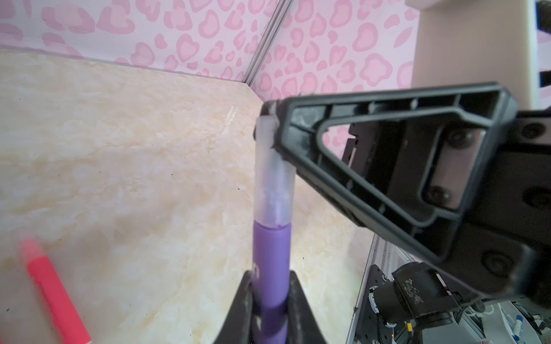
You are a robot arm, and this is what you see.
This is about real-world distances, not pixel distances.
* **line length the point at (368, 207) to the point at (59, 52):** 61.0 centimeters
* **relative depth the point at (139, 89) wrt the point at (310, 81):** -27.0 centimeters
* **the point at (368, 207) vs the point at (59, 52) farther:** The point at (59, 52)
